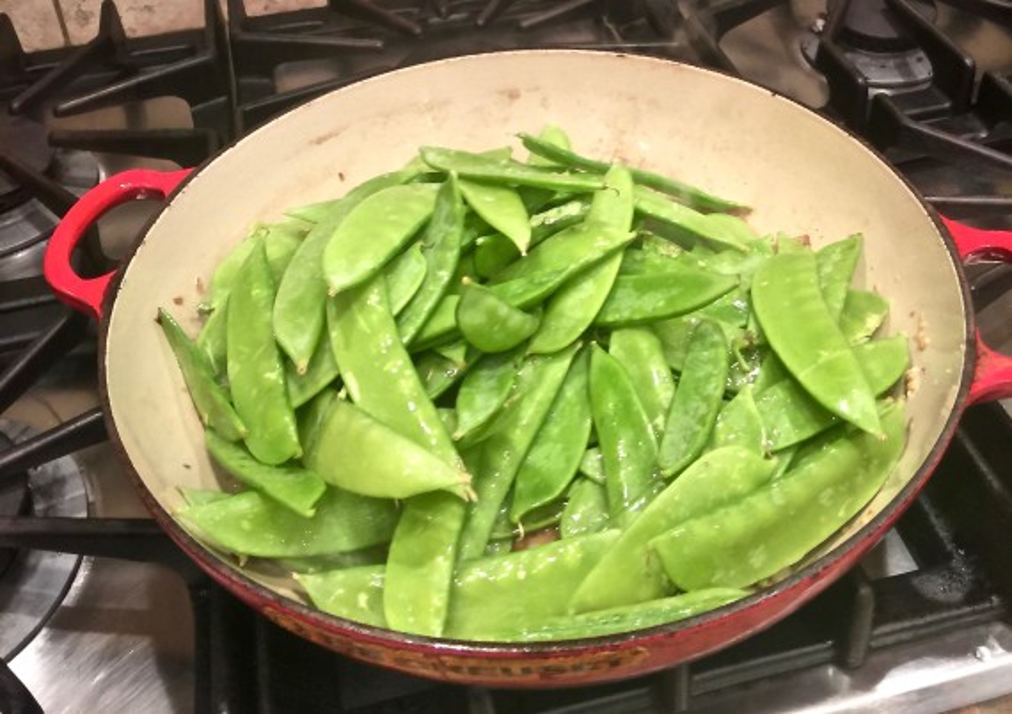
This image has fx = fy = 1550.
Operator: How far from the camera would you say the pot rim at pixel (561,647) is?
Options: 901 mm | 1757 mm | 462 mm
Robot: 462 mm
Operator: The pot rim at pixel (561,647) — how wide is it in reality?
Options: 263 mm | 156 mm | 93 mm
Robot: 263 mm
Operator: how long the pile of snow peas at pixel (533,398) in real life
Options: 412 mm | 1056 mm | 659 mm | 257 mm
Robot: 257 mm
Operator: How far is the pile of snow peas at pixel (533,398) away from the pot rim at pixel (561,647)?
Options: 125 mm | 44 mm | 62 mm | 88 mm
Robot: 125 mm
